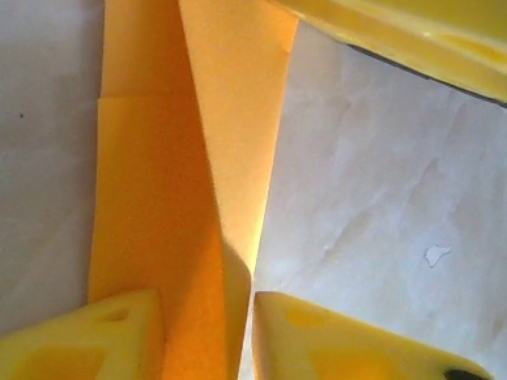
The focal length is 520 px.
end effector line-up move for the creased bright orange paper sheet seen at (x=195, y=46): left: 0.1 in, up: 1.7 in
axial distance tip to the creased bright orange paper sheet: 0.9 in
